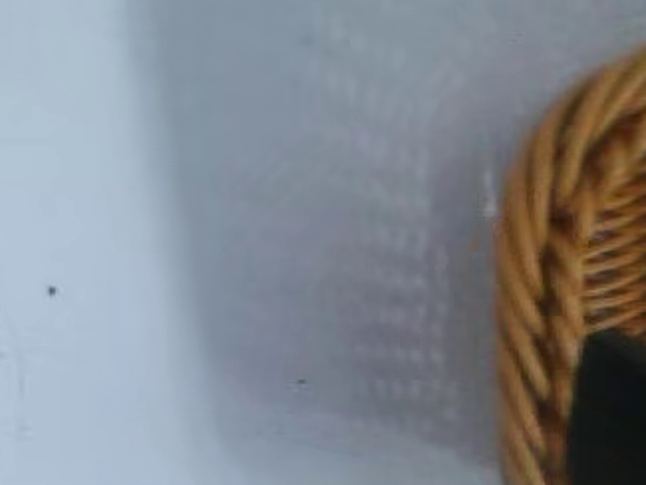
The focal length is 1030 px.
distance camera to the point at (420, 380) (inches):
11.2
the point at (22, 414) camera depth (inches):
10.5
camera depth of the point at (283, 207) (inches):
10.2
